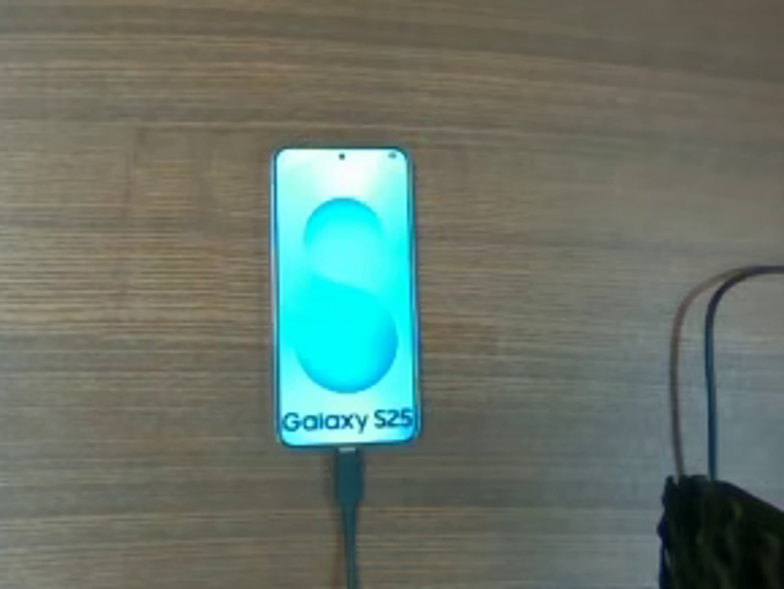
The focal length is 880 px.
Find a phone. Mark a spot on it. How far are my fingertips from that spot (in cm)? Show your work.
Where the fingertips would meet: pixel (261, 520), depth: about 9.5 cm
Phone: pixel (343, 188), depth: about 43.7 cm
Ahead = object depth - fingertip depth = 43.7 - 9.5 = 34.2 cm
Right of the fingertips: about 3.7 cm
Down from the fingertips: about -4.4 cm
Distance = sqrt(ahead^2 + right^2 + down^2) = sqrt(34.2^2 + 3.7^2 + (-4.4)^2) = 34.7 cm
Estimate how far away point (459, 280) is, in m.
0.450
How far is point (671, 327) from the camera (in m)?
0.466
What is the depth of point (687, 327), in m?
0.467
